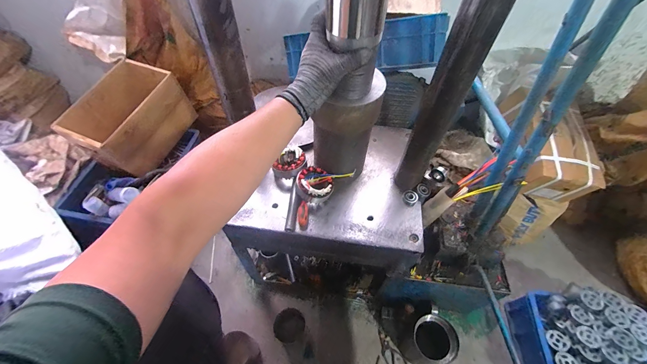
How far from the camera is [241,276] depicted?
0.993 metres

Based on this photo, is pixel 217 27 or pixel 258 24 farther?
pixel 258 24

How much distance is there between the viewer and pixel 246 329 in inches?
35.12

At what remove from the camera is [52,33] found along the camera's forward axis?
120.4cm

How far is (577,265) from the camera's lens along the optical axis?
1.028 metres

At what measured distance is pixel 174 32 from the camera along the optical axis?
92.9 centimetres

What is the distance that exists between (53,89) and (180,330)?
1441 millimetres

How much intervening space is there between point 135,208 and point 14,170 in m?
0.788

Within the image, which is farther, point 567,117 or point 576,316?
point 567,117

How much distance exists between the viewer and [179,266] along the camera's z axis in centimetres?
29.4

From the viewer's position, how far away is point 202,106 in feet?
3.656

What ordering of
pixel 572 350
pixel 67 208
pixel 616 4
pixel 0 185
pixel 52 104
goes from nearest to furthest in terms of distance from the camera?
1. pixel 616 4
2. pixel 0 185
3. pixel 572 350
4. pixel 67 208
5. pixel 52 104

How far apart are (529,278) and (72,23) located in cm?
180.6

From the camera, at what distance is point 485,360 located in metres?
0.871

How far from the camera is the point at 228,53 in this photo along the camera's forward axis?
0.467 metres

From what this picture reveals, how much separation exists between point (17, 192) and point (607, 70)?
1879 mm

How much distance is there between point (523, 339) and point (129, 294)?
42.03 inches

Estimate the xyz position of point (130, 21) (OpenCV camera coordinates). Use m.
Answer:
(-0.617, -0.513, 0.878)

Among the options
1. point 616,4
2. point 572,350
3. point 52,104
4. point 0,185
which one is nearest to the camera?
point 616,4

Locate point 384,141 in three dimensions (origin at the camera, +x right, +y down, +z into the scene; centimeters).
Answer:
(17.6, -11.7, 79.1)

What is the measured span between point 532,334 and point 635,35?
103.1 centimetres

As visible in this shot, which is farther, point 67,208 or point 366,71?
point 67,208

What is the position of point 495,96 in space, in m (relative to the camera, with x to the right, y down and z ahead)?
(0.691, -0.344, 1.101)
